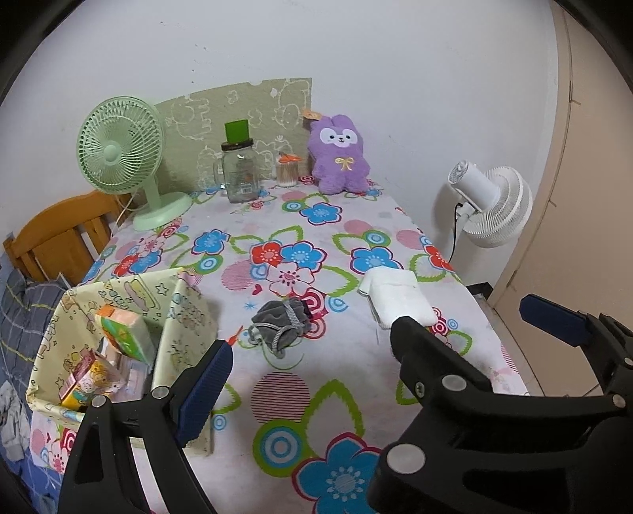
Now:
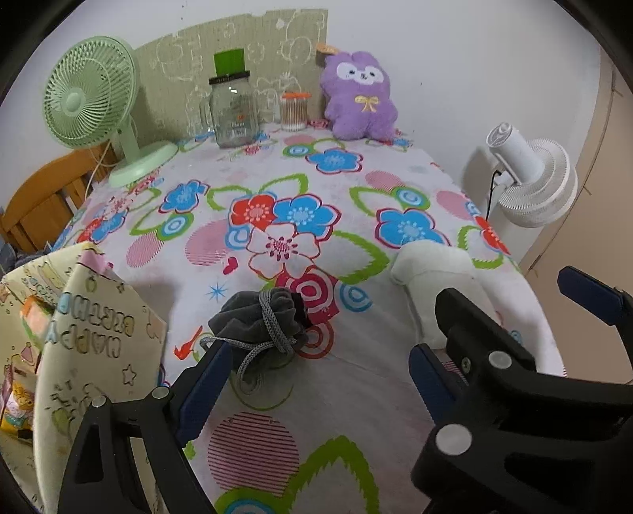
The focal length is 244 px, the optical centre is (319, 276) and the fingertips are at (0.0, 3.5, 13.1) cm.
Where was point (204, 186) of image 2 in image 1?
[226, 235]
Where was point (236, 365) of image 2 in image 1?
[269, 341]
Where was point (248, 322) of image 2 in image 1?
[277, 315]
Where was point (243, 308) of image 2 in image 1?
[274, 308]
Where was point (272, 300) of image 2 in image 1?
[291, 303]
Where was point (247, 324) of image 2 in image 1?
[277, 316]
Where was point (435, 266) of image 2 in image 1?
[387, 282]
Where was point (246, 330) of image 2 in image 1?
[277, 319]
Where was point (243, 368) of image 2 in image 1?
[276, 341]
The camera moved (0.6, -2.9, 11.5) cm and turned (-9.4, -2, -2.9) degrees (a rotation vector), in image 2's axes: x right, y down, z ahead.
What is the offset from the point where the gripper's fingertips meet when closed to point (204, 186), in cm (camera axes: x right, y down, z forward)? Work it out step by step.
Match in image 1: (226, 235)
Lens distortion: too large to triangulate
Estimated depth ≈ 28.7 cm
Right of the camera ≈ -15.5 cm
Down from the camera ≈ -12.2 cm
From the fingertips = (right, down, depth) − fingertips = (-15.5, -12.2, 28.7) − (0.0, 3.5, 13.1) = (-15.5, -15.7, 15.6) cm
Between the fingers? no
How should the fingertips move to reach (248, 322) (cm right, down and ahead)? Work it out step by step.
Match in image 1: (277, 315)
Lens distortion: small
Without the rotation = (277, 315) rotated by (9.4, 2, 2.9) degrees = (285, 273)
Shift in y = 273 − 322 = -49 px
Pixels from centre = 273 − 276 = -3 px
Depth = (focal length × move down − pixels from centre × move ahead) / shift = (244 × (-2.9) − (-3) × 11.5) / (-49) = (-707.6 − (-34.5)) / (-49) = -673.1 / (-49) = 13.7 cm
Right of the camera ≈ -4.2 cm
Down from the camera ≈ 2.7 cm
From the fingertips = (right, down, depth) − fingertips = (-4.2, 2.7, 13.7) − (0.0, 3.5, 13.1) = (-4.2, -0.8, 0.6) cm
Between the fingers? maybe
